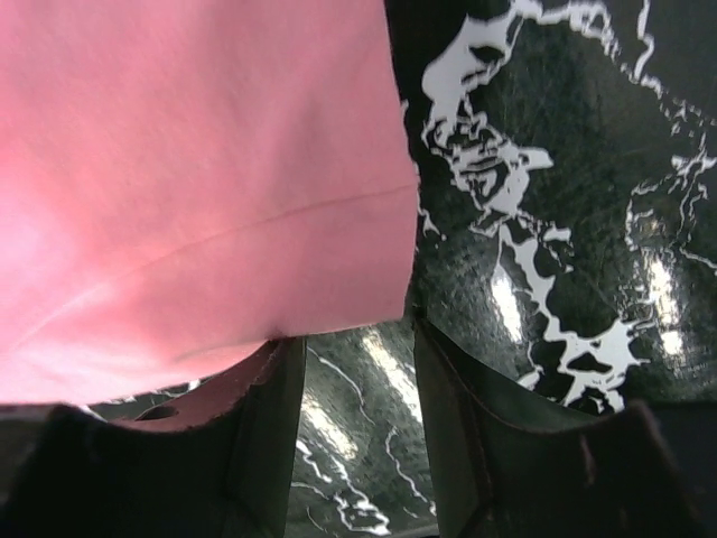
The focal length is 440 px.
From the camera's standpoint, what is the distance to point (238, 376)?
9.6 cm

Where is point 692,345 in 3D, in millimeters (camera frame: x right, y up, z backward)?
(120, -26, -157)

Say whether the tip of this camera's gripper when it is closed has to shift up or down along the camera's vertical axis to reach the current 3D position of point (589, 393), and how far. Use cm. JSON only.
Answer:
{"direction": "down", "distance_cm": 2.8}

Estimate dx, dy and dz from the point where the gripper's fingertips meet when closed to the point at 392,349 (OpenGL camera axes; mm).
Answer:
(13, -8, -10)

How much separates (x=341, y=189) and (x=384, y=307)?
44 millimetres

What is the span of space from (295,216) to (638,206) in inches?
3.85

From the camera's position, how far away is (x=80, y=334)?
0.441 feet

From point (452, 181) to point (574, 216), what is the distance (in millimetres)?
39

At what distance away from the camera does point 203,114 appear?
104mm

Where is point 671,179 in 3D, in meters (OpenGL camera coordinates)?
(0.085, 0.026, -0.120)

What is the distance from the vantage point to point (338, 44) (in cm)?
9.7

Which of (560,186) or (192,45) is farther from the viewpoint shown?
(560,186)

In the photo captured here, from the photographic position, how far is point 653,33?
9.9cm

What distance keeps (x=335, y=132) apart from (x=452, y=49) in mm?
33

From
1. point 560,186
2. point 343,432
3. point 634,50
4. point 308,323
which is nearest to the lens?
point 634,50

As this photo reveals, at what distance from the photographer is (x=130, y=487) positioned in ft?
0.150

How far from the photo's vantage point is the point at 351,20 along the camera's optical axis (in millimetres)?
95

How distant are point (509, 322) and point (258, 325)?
0.084 m

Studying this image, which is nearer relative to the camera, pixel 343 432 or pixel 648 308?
pixel 648 308

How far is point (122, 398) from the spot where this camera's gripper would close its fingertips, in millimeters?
102

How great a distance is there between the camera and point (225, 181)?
114 mm

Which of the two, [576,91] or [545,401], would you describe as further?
[576,91]

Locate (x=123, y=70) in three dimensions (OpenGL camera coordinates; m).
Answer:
(-0.054, 0.046, -0.098)

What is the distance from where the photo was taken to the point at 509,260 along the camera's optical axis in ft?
0.445

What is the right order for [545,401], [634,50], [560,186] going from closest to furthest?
1. [545,401]
2. [634,50]
3. [560,186]

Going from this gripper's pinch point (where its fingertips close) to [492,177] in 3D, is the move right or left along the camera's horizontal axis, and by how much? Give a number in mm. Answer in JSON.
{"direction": "right", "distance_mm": 37}
